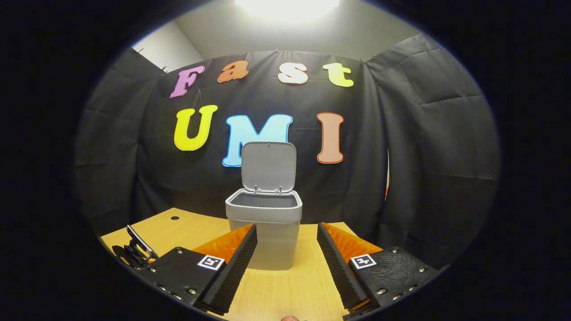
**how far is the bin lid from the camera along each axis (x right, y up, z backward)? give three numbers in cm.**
-6.7, 3.4, -48.1

